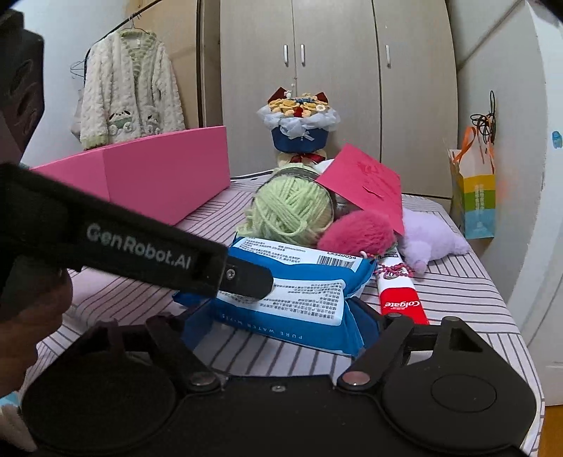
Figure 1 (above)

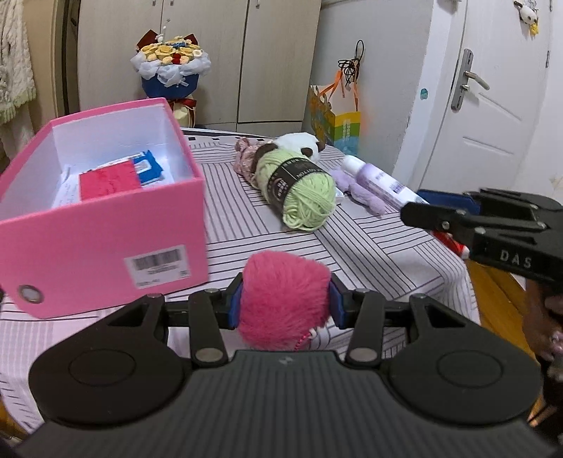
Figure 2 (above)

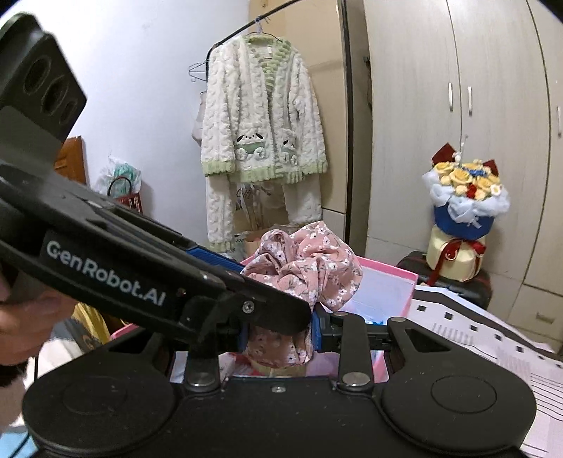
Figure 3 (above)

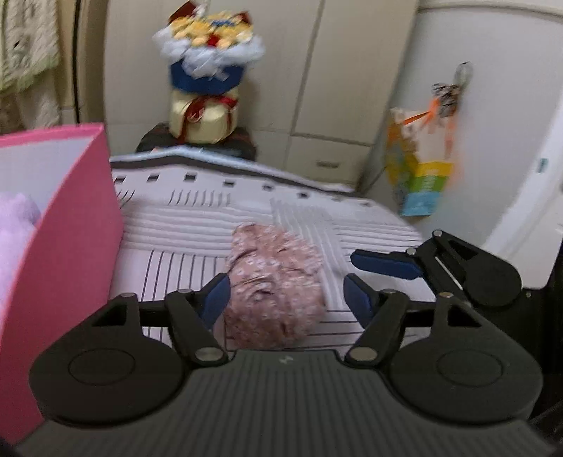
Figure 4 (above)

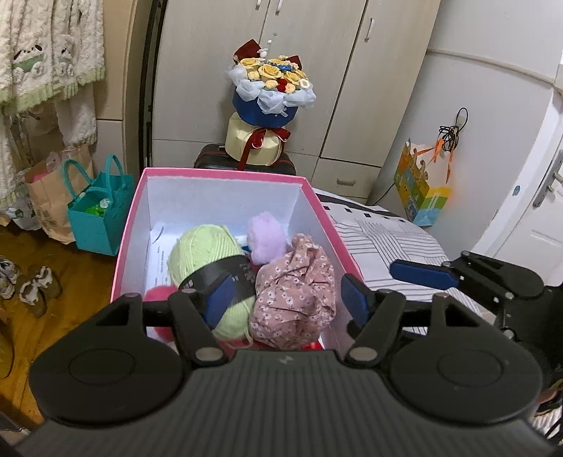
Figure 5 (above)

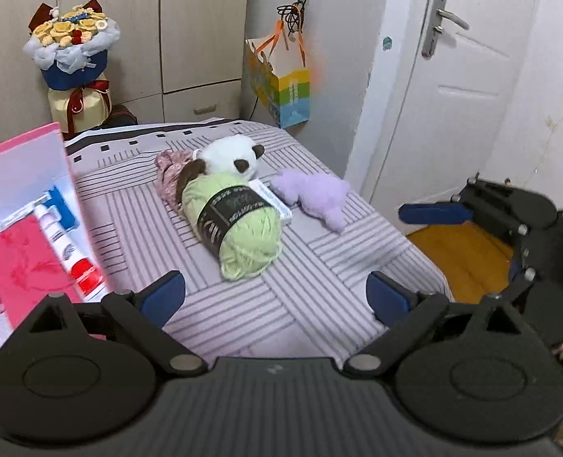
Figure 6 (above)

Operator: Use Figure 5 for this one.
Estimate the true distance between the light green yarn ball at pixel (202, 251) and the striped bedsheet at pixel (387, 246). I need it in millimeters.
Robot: ~356 mm
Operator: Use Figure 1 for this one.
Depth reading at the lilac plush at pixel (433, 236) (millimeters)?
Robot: ~207 mm
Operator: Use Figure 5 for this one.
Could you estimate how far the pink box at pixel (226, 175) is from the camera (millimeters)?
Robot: ~306 mm
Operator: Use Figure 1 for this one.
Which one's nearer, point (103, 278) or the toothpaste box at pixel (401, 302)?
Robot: The toothpaste box at pixel (401, 302)
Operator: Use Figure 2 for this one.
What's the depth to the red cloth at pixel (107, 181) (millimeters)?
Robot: ~294 mm
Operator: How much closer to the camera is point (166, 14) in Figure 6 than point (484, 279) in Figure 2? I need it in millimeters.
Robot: 426 mm
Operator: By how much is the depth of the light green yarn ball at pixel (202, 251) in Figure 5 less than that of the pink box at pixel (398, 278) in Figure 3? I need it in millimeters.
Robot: 73 mm
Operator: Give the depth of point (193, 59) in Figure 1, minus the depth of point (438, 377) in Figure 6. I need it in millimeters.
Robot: 1036 mm
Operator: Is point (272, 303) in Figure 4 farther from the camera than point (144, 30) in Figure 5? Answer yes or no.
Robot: No
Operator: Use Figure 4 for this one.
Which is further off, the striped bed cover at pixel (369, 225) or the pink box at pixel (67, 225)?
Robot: The striped bed cover
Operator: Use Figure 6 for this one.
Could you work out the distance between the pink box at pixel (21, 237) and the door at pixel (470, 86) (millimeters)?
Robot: ~1230 mm
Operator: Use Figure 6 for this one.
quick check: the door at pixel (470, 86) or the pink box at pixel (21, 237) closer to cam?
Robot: The pink box
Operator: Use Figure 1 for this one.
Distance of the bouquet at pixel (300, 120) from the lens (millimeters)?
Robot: ~767 mm
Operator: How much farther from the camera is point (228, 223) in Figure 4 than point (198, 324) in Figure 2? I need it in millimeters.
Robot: 208 mm
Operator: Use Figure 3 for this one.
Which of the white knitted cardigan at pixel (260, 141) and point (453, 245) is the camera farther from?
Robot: The white knitted cardigan at pixel (260, 141)
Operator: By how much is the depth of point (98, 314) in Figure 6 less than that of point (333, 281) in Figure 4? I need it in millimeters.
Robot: 170 mm
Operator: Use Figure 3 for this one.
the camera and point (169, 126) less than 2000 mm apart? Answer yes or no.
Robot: Yes
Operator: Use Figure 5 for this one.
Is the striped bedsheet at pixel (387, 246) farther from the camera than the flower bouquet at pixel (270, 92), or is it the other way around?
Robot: The flower bouquet
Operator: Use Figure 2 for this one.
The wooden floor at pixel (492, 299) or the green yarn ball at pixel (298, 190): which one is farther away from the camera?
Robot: The wooden floor
